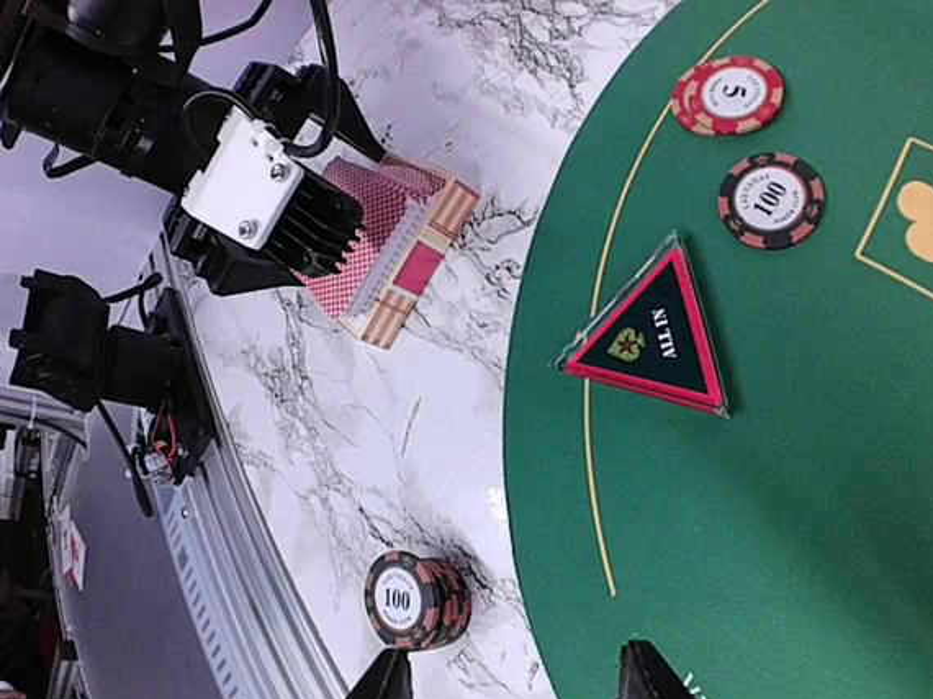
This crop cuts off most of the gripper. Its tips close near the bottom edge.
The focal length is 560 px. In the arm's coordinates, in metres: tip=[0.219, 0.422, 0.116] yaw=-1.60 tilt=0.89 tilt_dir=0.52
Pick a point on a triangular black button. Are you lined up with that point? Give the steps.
Triangular black button: at (647, 336)
Spot straight below the gripper: (675, 607)
Error right in the image: about -0.003 m
Error up in the image: about 0.095 m
Image right, in the arm's axes = (cos(yaw), sin(yaw)) = (cos(-1.60), sin(-1.60)) = (-0.029, -1.000)
Image up, in the arm's axes = (-sin(yaw), cos(yaw)) = (1.000, -0.029)
Move = error right * image right + error up * image up = -0.003 * (-0.029, -1.000) + 0.095 * (1.000, -0.029) = (0.095, 0.000) m
Target = tip + move = (0.219, 0.422) + (0.095, 0.000) = (0.314, 0.422) m
Distance to move = sqrt(0.095^2 + 0.000^2) = 0.095 m
Lined up (within 0.02 m)? 0.095 >= 0.02, so no
